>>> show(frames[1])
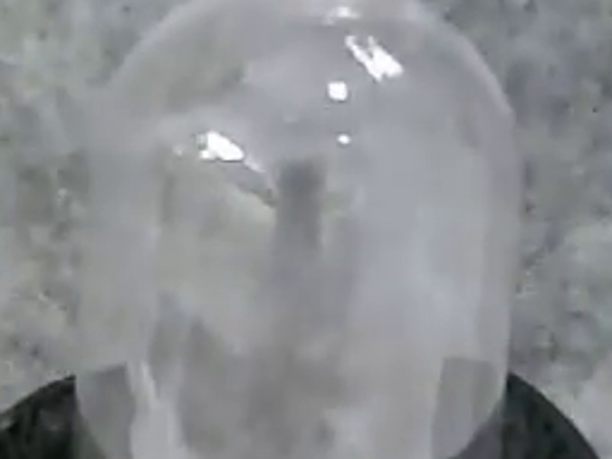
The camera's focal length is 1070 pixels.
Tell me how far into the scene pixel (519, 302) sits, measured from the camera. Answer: 13.9 cm or so.
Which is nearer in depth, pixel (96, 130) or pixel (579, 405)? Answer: Should be pixel (96, 130).
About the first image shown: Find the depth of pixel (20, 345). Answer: Roughly 13.4 cm.
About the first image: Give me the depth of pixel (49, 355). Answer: Depth: 13.2 cm.
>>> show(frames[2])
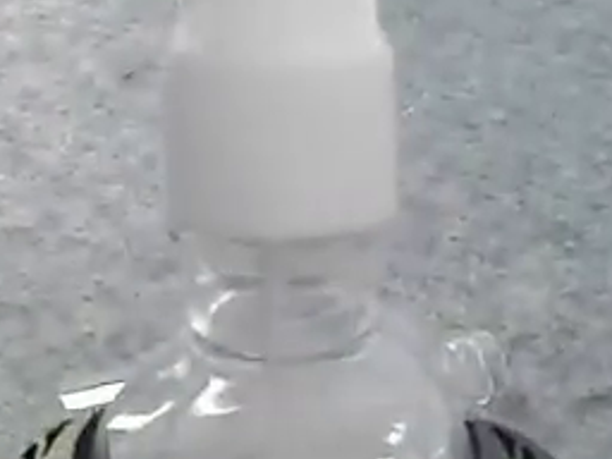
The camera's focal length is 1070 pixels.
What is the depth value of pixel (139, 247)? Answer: It's roughly 41.1 cm from the lens.
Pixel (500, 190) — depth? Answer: Around 43.9 cm.
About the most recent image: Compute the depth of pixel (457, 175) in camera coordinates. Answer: Close to 44.7 cm.
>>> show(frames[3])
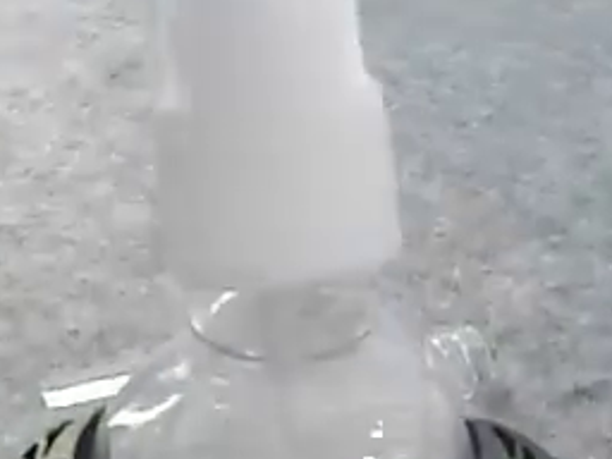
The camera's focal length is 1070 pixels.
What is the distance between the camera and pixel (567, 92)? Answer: Looks like 46.8 cm.
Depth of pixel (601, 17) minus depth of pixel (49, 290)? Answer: 15.4 cm farther.
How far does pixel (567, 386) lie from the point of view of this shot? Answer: I'd estimate 34.1 cm.
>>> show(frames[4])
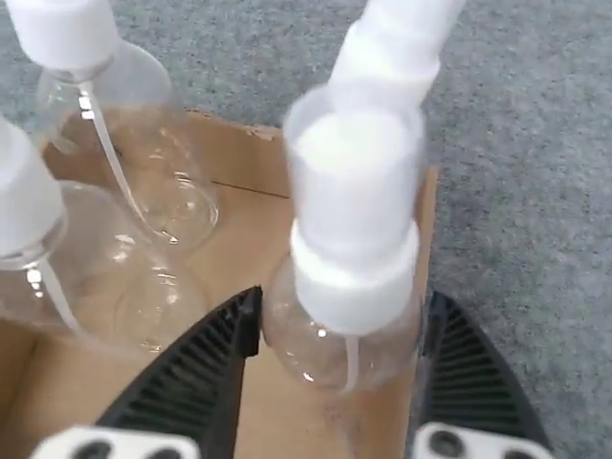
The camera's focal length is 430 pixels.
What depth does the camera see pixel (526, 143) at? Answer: 30.6 cm.
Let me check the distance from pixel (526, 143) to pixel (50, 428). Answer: approx 33.4 cm
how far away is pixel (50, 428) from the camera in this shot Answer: Its depth is about 21.0 cm.
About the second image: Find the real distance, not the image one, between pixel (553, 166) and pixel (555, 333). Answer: Approximately 9.2 cm.
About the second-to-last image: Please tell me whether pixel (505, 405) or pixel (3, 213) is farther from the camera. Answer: Pixel (3, 213) is deeper.
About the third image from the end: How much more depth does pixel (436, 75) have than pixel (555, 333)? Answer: Looks like 12.0 cm.
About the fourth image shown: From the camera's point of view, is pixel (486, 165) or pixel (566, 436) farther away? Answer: Pixel (486, 165) is deeper.
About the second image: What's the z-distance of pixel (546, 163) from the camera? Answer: Depth: 44.9 cm.
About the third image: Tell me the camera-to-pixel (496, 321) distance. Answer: It's about 36.1 cm away.
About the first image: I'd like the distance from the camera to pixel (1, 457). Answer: The camera is 11.2 cm from pixel (1, 457).
